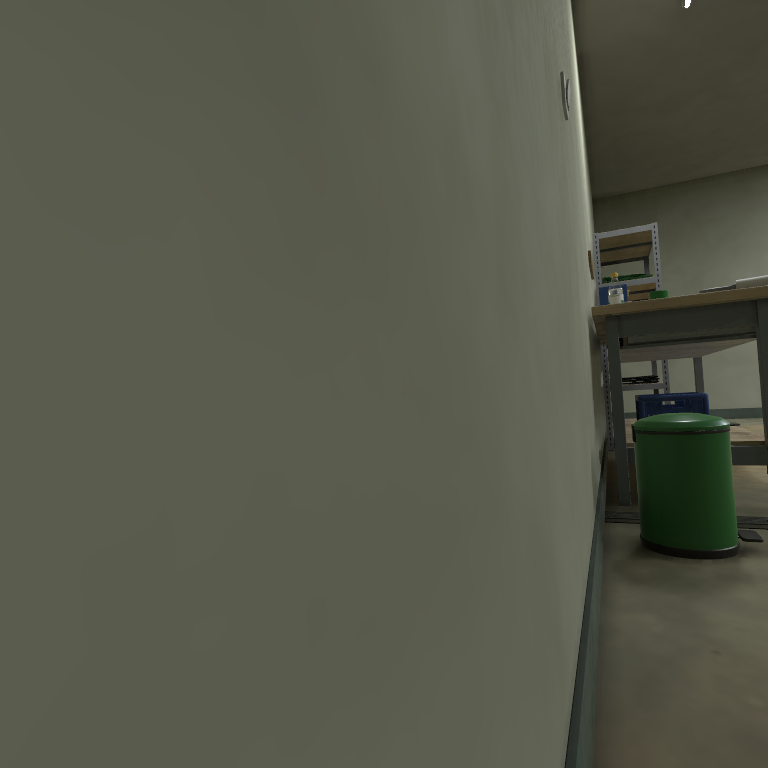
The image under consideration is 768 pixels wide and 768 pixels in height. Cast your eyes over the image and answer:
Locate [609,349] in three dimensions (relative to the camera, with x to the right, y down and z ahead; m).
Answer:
(0.905, -0.139, 1.999)

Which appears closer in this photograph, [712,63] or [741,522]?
[741,522]

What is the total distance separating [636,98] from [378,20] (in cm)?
503.2

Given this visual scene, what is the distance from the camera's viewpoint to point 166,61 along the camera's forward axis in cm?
8.6

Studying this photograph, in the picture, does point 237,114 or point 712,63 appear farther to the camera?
point 712,63

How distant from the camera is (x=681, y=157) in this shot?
5.31m

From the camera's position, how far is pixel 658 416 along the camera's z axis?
4.788 feet

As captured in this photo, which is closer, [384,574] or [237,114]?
[237,114]

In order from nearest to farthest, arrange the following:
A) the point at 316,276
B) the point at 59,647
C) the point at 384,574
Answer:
the point at 59,647 → the point at 316,276 → the point at 384,574

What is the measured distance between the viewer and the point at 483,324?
11.61 inches

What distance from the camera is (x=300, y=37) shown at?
128 mm

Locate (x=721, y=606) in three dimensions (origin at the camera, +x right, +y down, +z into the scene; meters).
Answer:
(0.720, 0.474, 1.062)

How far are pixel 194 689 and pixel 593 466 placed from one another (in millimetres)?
1603

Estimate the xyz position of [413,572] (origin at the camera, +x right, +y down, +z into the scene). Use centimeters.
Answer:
(1.0, 6.5, 17.2)

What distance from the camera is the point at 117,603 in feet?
0.23

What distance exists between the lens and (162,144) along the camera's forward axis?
0.08 m

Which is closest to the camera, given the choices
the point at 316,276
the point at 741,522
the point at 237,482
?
the point at 237,482

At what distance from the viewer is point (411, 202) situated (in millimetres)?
195

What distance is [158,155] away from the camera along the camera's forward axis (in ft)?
0.27

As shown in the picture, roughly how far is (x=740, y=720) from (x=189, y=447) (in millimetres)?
946

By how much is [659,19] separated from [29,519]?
440.8 cm

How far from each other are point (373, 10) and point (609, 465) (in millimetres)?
3185

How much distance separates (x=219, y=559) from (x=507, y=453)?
0.27 meters
